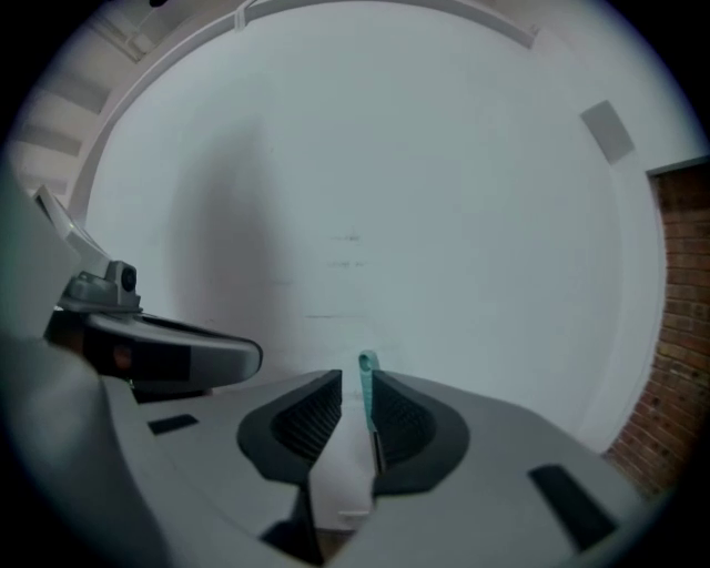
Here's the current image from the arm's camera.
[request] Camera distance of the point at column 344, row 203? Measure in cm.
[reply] Roughly 18.0 cm
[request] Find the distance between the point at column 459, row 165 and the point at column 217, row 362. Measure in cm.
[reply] Roughly 30.7 cm
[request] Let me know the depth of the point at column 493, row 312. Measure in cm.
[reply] Roughly 18.3 cm
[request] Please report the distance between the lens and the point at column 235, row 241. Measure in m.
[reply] Roughly 0.185 m
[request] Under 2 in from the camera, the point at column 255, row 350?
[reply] No
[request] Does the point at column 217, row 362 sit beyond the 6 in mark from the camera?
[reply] No
